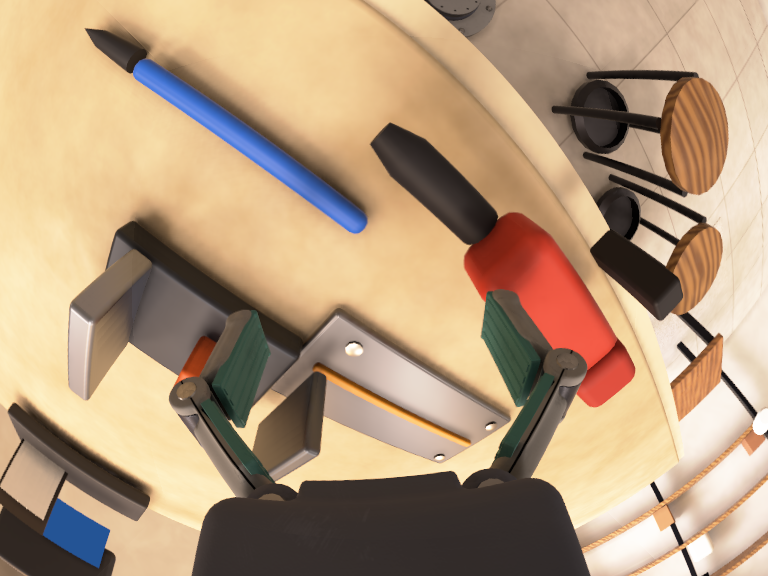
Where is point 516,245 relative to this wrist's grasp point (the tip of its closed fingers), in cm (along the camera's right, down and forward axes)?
(7.0, -3.6, 1.2)

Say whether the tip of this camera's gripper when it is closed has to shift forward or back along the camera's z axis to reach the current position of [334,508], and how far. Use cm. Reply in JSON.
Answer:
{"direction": "back", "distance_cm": 8.8}

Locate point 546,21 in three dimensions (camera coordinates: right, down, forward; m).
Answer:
(0.649, -1.064, 0.850)

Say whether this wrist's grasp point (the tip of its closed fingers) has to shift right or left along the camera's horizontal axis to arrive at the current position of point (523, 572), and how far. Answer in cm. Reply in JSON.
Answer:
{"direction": "right", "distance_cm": 2.6}

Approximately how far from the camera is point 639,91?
967 millimetres

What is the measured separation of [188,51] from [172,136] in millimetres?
68

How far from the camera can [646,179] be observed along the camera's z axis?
802mm

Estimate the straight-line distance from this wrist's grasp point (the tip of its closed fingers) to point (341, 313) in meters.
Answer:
0.139

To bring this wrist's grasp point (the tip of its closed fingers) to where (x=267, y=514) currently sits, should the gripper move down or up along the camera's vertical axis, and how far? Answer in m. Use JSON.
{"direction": "down", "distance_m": 0.025}

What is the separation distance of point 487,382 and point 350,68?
1.098 feet

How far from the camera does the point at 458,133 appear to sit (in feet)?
0.687

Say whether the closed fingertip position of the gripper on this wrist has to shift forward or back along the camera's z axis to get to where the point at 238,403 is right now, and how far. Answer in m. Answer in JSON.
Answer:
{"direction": "back", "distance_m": 0.035}

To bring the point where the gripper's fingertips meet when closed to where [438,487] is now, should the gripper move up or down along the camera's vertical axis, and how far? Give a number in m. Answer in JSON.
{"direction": "down", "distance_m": 0.023}

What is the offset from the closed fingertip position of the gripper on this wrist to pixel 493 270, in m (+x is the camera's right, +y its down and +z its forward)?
(0.059, -0.024, 0.017)

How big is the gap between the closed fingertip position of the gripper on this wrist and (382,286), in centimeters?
13.6

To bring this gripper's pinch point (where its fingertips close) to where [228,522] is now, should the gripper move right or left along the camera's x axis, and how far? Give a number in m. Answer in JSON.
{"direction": "left", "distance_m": 0.023}

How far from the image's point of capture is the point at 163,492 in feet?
1.716

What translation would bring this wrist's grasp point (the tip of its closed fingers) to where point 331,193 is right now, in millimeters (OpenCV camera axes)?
(-31, -80, 76)

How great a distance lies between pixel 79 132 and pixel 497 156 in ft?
1.200

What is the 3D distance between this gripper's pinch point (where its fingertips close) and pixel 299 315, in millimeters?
163
